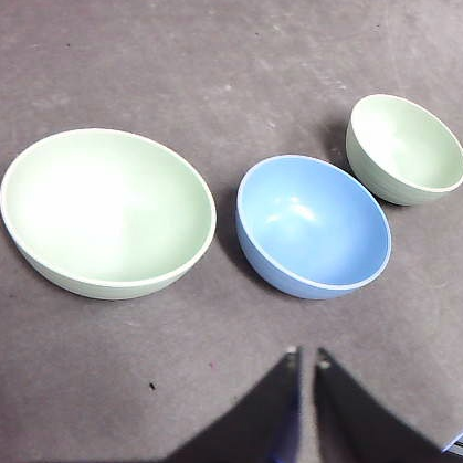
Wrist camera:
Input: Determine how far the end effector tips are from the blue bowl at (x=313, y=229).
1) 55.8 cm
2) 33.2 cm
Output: 2) 33.2 cm
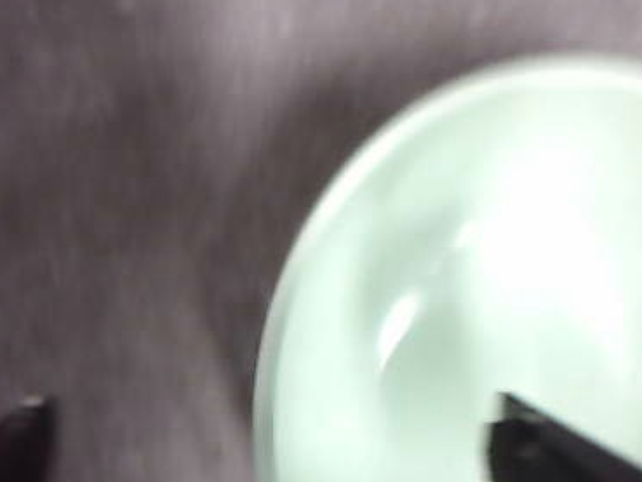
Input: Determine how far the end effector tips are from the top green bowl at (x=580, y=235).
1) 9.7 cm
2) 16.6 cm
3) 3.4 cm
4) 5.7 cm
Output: 1) 9.7 cm
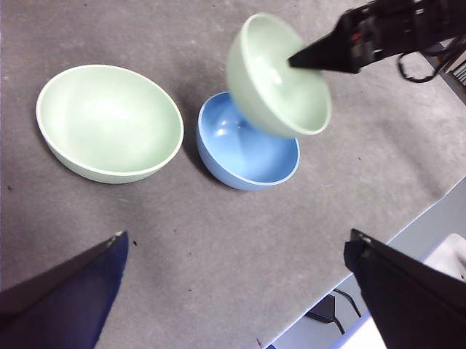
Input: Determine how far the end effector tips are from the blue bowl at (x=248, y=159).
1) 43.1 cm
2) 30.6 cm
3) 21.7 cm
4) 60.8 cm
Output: 2) 30.6 cm
